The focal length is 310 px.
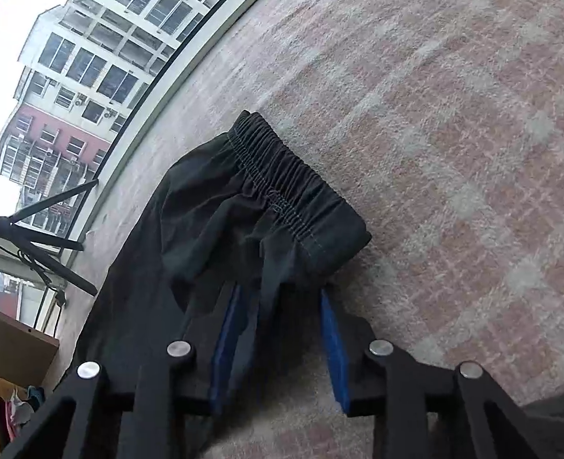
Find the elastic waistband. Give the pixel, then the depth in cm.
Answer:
[292, 191], 14.5 cm

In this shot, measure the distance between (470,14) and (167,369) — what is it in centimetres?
21.5

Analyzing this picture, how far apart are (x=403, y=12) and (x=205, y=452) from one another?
0.317 metres

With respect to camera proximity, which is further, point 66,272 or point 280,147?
point 66,272

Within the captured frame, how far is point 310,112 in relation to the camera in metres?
0.182

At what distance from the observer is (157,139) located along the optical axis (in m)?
0.350

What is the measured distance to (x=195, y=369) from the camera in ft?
0.242

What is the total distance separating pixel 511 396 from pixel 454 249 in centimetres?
6.4

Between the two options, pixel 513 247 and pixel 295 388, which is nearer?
pixel 513 247

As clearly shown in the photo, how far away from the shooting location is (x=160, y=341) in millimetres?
219

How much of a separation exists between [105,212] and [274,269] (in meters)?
0.395

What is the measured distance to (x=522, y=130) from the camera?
95mm

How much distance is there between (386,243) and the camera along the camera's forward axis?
0.129 m

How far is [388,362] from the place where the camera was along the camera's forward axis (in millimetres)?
73

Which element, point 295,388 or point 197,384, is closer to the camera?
point 197,384

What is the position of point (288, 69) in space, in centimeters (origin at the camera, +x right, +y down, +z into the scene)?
(0.5, -12.1, 21.1)

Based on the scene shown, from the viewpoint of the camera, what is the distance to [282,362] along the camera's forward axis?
5.73 inches

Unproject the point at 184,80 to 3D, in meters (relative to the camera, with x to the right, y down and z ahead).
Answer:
(-0.126, -0.190, 0.347)
